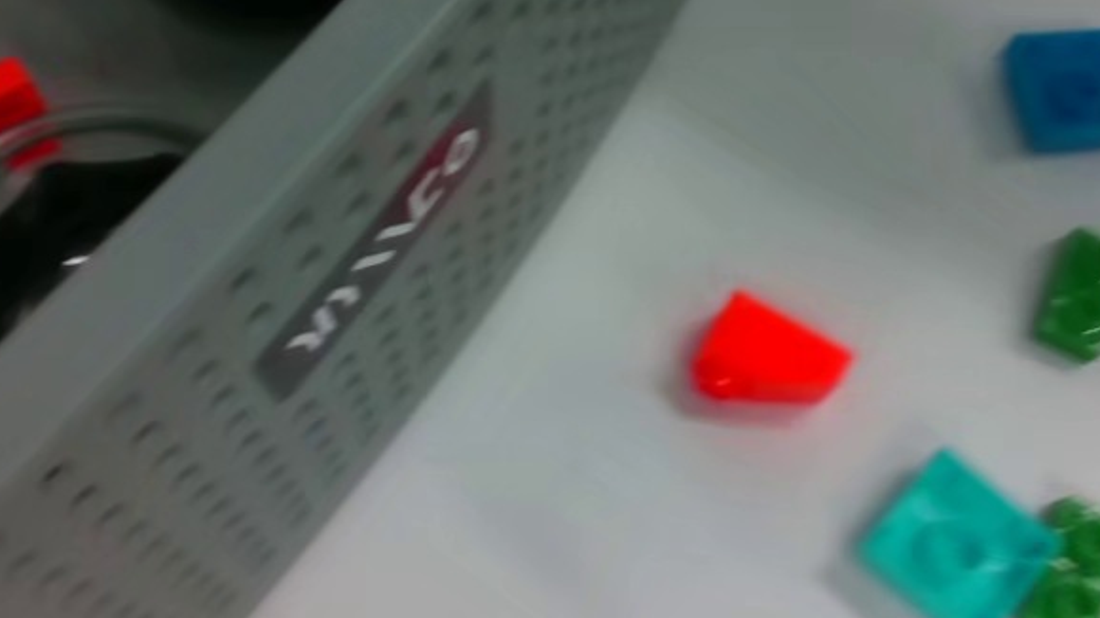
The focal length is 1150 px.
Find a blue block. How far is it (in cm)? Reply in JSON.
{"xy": [954, 545], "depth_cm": 26.0}
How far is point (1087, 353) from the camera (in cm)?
28.4
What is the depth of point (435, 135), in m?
0.170
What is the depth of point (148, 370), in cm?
13.4
